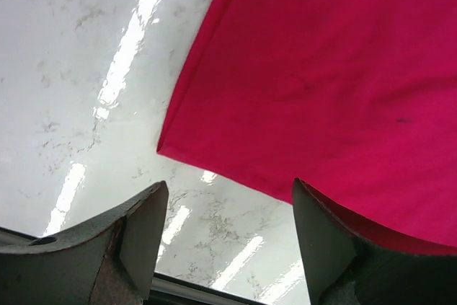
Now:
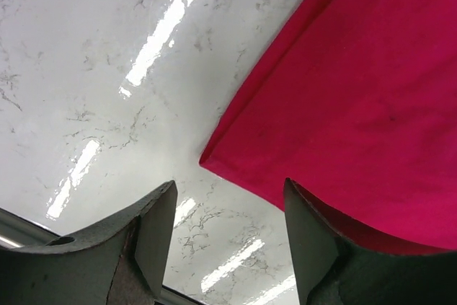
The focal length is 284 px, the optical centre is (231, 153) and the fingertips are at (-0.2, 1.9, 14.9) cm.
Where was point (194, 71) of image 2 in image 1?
[137, 75]
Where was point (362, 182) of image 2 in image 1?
[297, 145]
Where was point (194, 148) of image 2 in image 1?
[151, 139]
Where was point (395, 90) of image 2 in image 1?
[302, 63]
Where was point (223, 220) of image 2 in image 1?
[189, 200]
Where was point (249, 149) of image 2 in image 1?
[196, 132]
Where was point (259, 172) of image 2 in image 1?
[210, 151]
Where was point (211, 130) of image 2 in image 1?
[161, 122]
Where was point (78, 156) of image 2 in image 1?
[52, 163]
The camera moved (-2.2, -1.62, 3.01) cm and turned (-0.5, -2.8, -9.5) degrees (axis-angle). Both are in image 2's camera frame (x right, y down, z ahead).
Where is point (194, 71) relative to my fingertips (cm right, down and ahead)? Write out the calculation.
Same point in image 1: (137, 75)
Lens distortion: small
Corrected for the turn = (137, 75) rotated by (0.5, 2.8, 9.5) degrees = (166, 60)
Shift in x = 166 − 194 = -28 px
Pixels from centre = 166 − 231 = -65 px
Depth = (focal length × move right − pixels from centre × move ahead) / shift = (284 × (-2.2) − (-65) × 3.01) / (-28) = (-624.8 − (-195.65)) / (-28) = -429.15 / (-28) = 15.3 cm
Right of the camera = (x − centre x) × depth / focal length = (194 − 231) × 15.3 / 284 = -2.0 cm
Down from the camera = (y − centre y) × depth / focal length = (71 − 153) × 15.3 / 284 = -4.4 cm
Offset = (right, down, depth) − fingertips = (-2.0, -4.4, 15.3) − (-0.2, 1.9, 14.9) = (-1.8, -6.3, 0.4) cm
Would the fingertips close on that exact spot? no
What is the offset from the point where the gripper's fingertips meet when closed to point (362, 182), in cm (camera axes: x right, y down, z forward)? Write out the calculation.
Same point in image 1: (297, 145)
Lens distortion: small
Corrected for the turn = (297, 145) rotated by (0.5, 2.8, 9.5) degrees = (312, 155)
Shift in x = 312 − 362 = -50 px
Pixels from centre = 312 − 231 = 81 px
Depth = (focal length × move right − pixels from centre × move ahead) / shift = (284 × (-2.2) − 81 × 3.01) / (-50) = (-624.8 − 243.81) / (-50) = -868.61 / (-50) = 17.4 cm
Right of the camera = (x − centre x) × depth / focal length = (362 − 231) × 17.4 / 284 = 8.0 cm
Down from the camera = (y − centre y) × depth / focal length = (182 − 153) × 17.4 / 284 = 1.8 cm
Offset = (right, down, depth) − fingertips = (8.0, 1.8, 17.4) − (-0.2, 1.9, 14.9) = (8.2, -0.1, 2.5) cm
Would the fingertips close on that exact spot? no
